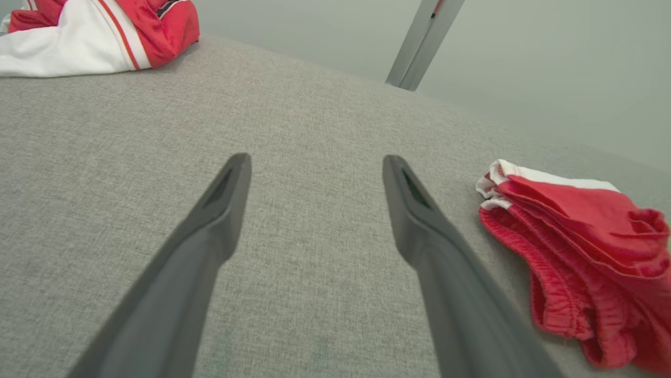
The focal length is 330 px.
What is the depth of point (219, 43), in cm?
40.1
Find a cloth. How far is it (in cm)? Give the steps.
Pixel: (114, 28)
Endpoints: (10, 17), (196, 14)
Size in the image = sqrt((196 - 10)**2 + (17 - 14)**2) = 186 px
Real size ~ 17.3 cm
Distance from the camera = focal length * real size / size in the image = 330 * 17.3 / 186 = 30.7 cm
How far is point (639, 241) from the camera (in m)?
0.194
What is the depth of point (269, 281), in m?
0.179
